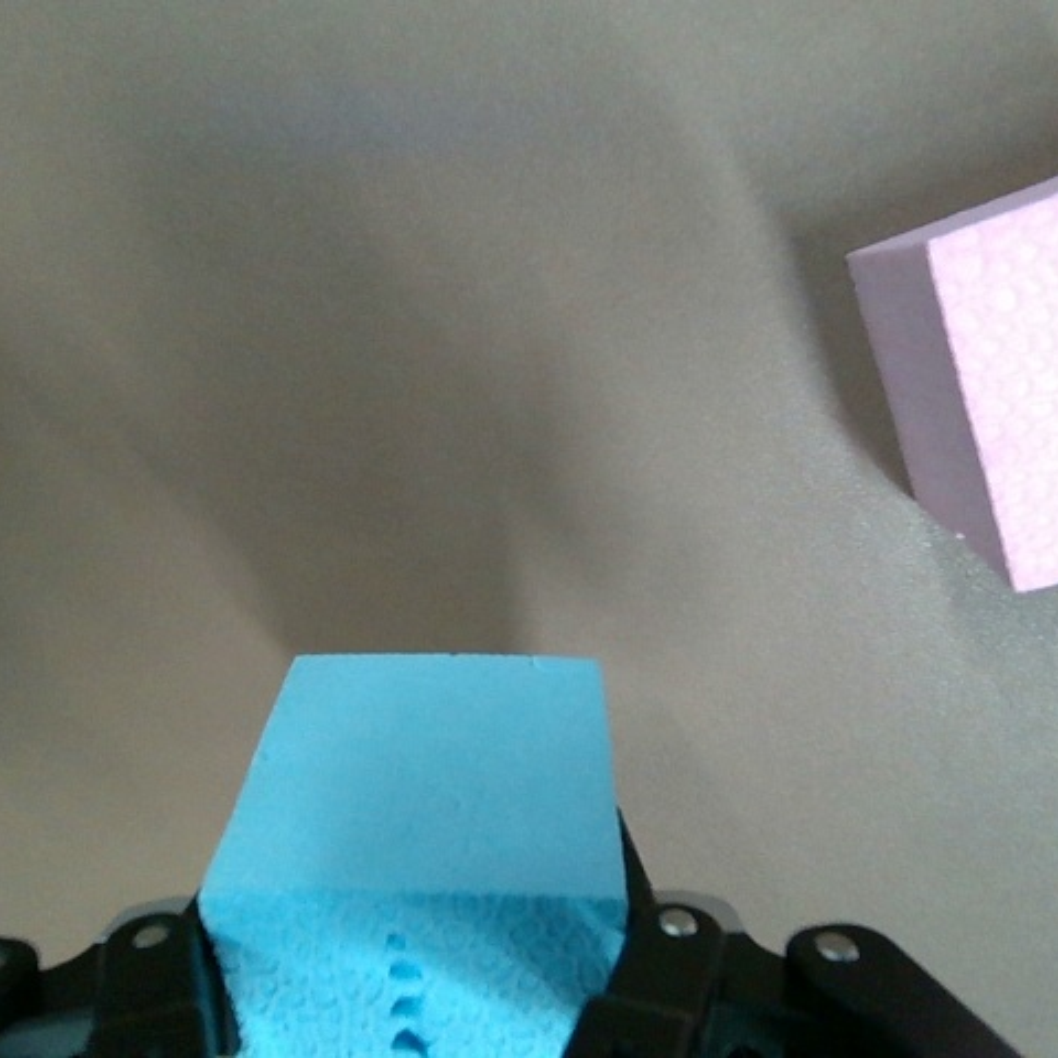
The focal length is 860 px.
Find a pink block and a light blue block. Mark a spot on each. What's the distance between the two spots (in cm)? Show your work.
Pink block: at (1030, 318), depth: about 12.8 cm
Light blue block: at (413, 893), depth: about 11.0 cm
Offset in the image plane: about 12.1 cm
Depth offset = 12.8 - 11.0 = 1.8 cm
Straight-line distance = sqrt(offset in the image plane^2 + depth offset^2) = sqrt(12.1^2 + 1.8^2) = 12.2 cm
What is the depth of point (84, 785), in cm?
27.6
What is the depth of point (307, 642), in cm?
24.2
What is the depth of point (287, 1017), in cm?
11.7
